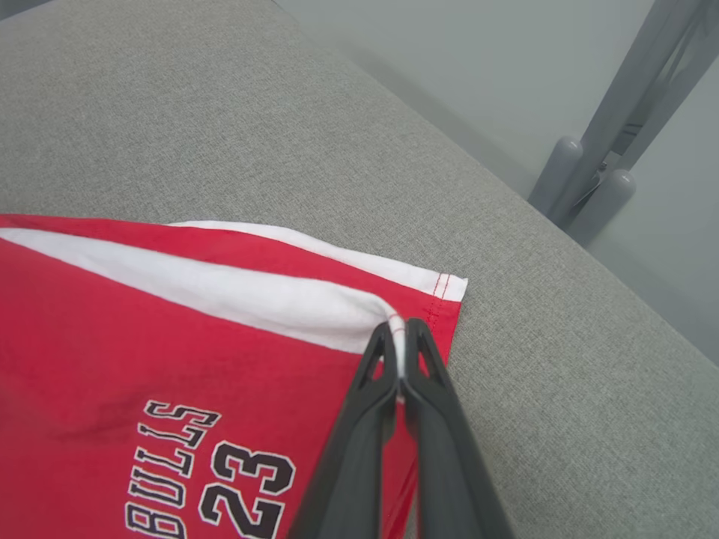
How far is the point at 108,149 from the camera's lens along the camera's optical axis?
0.301m

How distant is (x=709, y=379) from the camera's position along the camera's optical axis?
7.59 inches

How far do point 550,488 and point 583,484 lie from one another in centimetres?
1.8

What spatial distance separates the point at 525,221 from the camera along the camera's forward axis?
26.3cm

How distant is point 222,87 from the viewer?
1.109 feet

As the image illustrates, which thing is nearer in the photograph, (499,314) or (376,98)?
(499,314)

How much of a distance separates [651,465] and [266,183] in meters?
0.290

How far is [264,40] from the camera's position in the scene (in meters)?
0.357

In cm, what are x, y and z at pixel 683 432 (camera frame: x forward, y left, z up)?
(17.3, -17.5, -8.8)

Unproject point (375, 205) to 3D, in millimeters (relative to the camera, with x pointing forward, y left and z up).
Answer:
(265, -11, 45)

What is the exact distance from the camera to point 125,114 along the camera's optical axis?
32.1 centimetres

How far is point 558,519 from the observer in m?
0.150

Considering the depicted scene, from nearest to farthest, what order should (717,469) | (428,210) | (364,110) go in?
(717,469) < (428,210) < (364,110)

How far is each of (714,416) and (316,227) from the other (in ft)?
0.866

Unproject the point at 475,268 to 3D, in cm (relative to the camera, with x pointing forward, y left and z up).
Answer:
(23.4, -7.5, 0.1)

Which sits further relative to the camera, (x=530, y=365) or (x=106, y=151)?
(x=106, y=151)

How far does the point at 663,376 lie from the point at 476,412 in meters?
0.120

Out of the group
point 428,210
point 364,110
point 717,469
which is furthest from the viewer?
point 364,110

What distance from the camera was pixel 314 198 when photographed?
0.269 metres

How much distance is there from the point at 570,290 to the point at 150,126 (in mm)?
337

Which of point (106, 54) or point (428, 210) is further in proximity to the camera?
point (106, 54)

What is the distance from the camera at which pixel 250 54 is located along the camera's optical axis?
0.352m

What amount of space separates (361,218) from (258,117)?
0.136 meters
